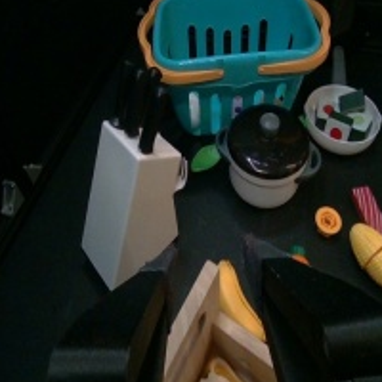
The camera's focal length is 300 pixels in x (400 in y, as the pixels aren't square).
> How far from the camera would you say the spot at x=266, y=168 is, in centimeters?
37
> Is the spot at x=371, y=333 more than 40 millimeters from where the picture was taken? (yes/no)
Yes.
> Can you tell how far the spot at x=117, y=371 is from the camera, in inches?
3
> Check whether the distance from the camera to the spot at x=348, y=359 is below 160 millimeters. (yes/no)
Yes.
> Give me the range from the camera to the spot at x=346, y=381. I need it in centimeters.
7
